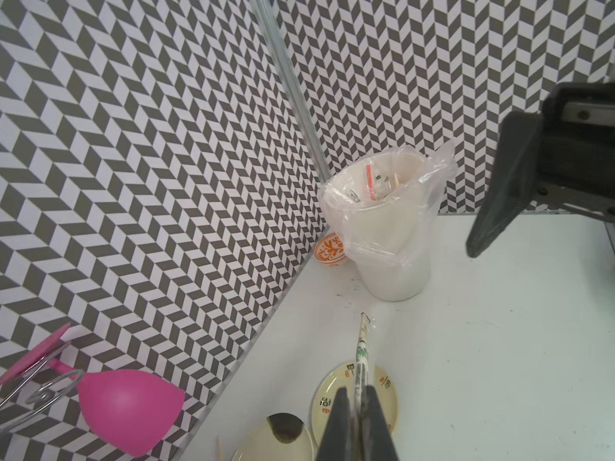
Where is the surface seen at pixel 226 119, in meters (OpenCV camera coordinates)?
(-0.161, -0.213, 0.581)

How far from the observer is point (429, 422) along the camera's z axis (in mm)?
355

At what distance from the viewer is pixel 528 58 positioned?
17.79 inches

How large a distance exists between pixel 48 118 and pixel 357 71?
1.814ft

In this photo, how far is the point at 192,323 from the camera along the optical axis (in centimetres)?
53.4

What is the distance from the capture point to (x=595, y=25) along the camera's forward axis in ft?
1.268

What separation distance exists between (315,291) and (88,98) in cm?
50.6

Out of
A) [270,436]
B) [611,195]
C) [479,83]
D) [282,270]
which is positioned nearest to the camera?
[611,195]

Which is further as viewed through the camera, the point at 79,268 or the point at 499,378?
the point at 79,268

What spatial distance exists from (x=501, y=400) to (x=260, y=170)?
62.7cm

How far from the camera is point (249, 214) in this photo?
24.71 inches

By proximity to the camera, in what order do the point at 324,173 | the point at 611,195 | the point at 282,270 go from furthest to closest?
the point at 324,173 > the point at 282,270 > the point at 611,195

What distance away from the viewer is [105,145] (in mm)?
435

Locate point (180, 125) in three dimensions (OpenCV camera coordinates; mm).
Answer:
(-221, -174, 513)

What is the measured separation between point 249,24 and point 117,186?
0.435m

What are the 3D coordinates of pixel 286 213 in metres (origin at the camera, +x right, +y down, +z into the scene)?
(-0.049, -0.038, 0.718)

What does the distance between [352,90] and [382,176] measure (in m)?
0.261

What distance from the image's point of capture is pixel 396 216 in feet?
1.289

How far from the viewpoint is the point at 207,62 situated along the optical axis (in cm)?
54.9

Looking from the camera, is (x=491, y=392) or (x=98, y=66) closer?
(x=491, y=392)

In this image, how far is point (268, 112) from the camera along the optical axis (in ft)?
2.187

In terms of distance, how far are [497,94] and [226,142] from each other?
57.3 cm

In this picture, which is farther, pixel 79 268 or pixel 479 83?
pixel 479 83
